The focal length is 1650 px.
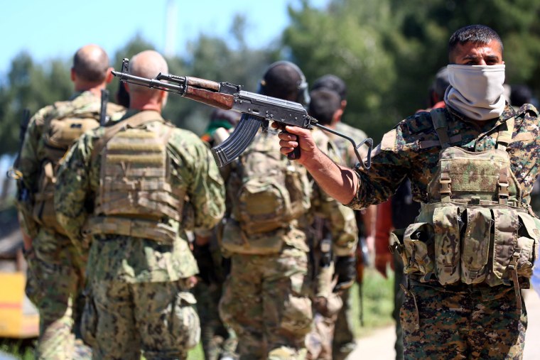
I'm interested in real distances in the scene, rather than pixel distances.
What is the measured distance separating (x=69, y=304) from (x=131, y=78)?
19.1 ft

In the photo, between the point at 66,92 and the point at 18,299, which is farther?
the point at 66,92

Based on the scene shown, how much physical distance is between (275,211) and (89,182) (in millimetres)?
1492

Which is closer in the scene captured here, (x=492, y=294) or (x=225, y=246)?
(x=492, y=294)

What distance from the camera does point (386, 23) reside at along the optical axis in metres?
78.6

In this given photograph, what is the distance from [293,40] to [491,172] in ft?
199

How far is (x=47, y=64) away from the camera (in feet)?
208

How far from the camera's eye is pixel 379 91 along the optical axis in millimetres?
60562

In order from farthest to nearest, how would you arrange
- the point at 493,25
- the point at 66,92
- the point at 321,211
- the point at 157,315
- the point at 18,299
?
the point at 66,92 → the point at 493,25 → the point at 18,299 → the point at 321,211 → the point at 157,315

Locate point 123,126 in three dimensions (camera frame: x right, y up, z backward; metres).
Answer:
(-0.97, 0.36, -10.94)

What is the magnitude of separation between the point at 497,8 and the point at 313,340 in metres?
34.4

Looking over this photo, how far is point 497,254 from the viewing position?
750 centimetres

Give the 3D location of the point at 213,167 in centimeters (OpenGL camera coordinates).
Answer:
(-39, 8, -1135)

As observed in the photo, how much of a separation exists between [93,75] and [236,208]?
1.87 m

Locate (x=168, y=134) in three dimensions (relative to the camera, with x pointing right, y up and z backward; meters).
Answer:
(-0.67, 0.30, -10.95)

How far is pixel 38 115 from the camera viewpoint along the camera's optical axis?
13.3m

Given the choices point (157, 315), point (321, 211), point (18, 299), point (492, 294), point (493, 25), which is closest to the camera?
point (492, 294)

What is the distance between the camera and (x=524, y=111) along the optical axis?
809cm

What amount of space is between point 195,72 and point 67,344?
60.1 metres

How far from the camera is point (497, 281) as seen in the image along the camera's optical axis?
24.7 ft

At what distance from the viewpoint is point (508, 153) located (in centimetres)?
784

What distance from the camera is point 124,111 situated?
11.5m

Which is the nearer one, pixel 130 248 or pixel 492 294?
pixel 492 294
